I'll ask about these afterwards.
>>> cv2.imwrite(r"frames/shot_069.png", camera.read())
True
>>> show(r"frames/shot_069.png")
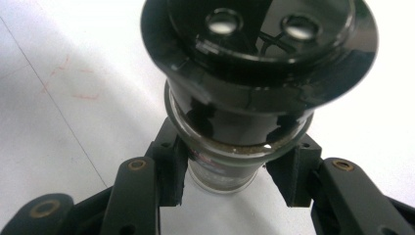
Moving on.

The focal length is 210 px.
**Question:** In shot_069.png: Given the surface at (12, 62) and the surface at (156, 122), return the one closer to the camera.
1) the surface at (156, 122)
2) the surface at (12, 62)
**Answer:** 1)

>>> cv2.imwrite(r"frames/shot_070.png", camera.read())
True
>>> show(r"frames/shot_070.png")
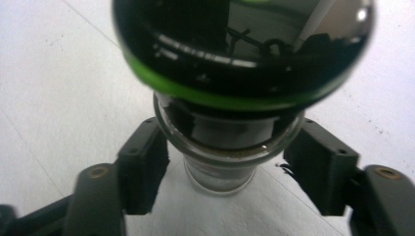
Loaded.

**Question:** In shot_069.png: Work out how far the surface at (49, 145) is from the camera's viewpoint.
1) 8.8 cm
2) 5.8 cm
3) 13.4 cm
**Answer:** 3)

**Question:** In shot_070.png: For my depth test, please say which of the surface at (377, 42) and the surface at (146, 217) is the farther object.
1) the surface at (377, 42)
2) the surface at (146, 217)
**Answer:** 1)

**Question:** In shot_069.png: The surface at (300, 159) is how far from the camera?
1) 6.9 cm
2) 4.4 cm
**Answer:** 1)

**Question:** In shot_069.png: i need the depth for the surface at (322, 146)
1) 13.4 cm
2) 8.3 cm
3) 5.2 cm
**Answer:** 1)

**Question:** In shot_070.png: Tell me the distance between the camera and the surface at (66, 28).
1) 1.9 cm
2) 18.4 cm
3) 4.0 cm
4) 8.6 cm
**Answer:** 2)

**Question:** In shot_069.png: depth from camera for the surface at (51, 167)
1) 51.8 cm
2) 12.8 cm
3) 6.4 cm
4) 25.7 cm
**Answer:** 2)

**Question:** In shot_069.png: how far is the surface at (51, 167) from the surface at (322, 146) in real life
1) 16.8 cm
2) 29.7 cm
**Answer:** 1)

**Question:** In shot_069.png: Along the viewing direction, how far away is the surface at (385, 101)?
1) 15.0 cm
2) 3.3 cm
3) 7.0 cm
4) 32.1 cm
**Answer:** 1)

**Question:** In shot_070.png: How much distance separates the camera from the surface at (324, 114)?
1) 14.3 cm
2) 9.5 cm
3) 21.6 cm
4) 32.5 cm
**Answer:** 1)

